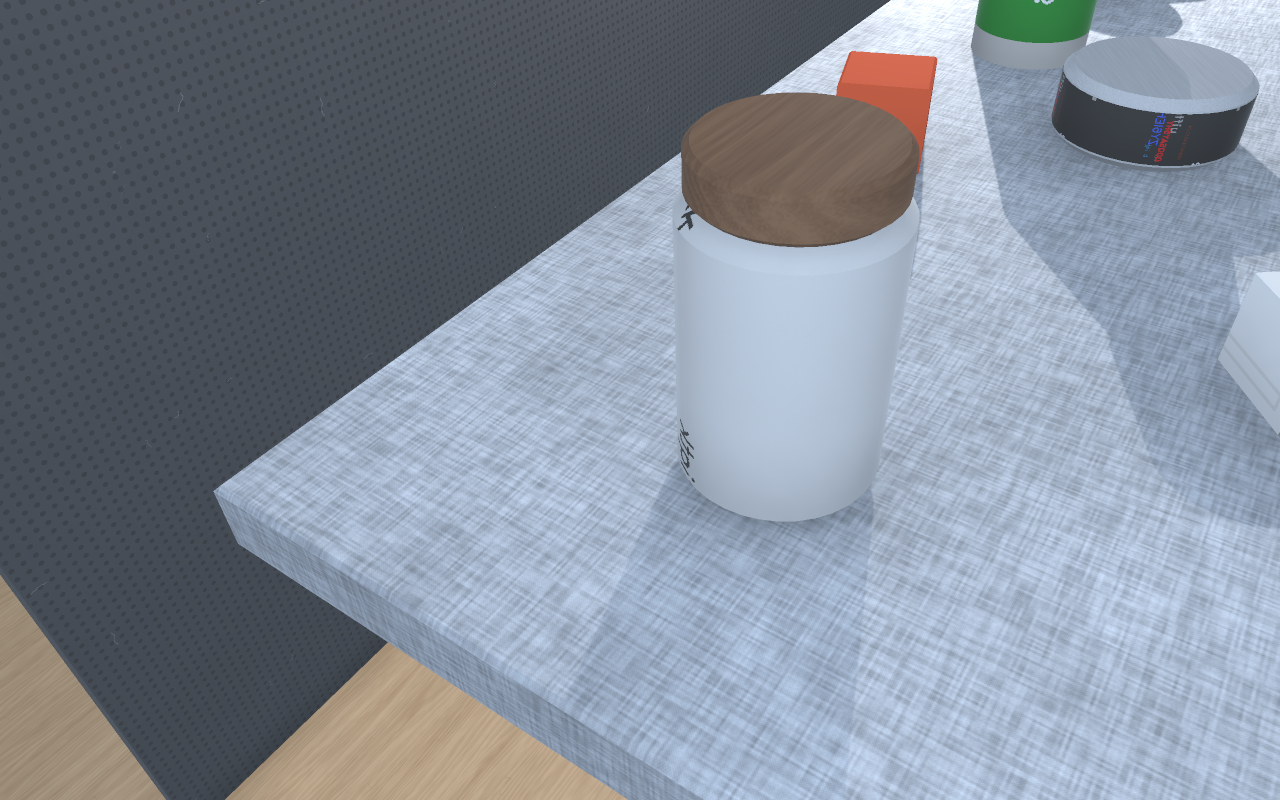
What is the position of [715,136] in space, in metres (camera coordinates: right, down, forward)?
(0.019, -0.067, 0.243)

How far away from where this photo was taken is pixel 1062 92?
46.6cm

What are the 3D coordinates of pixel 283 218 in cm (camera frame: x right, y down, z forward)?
(-27.2, -13.9, 73.5)

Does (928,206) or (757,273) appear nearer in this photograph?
(757,273)

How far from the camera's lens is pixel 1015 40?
53.8cm

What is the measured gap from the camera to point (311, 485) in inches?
12.37

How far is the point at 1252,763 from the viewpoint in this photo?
22.9cm

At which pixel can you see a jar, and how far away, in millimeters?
(790, 298), 234 millimeters

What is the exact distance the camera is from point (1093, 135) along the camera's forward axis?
0.45 meters

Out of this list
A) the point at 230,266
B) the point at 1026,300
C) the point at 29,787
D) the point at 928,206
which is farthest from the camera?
the point at 29,787

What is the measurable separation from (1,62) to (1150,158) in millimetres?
607

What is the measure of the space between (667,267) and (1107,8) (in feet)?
1.32

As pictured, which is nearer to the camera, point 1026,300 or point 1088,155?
point 1026,300

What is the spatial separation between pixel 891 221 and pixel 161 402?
626 mm

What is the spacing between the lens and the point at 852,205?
222 millimetres

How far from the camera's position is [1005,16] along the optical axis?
53.5cm

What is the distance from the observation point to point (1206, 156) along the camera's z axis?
44.1 cm

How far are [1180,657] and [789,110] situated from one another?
17.6 centimetres
